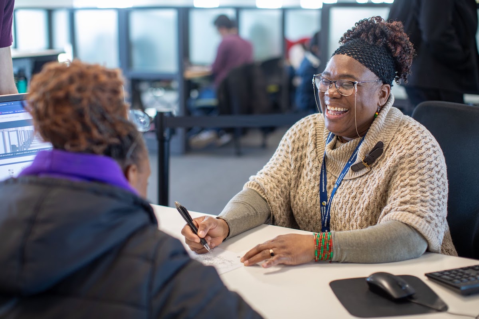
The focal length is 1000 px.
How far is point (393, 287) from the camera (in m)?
2.03
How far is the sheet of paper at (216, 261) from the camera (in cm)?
222.4
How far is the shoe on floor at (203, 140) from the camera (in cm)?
743.4
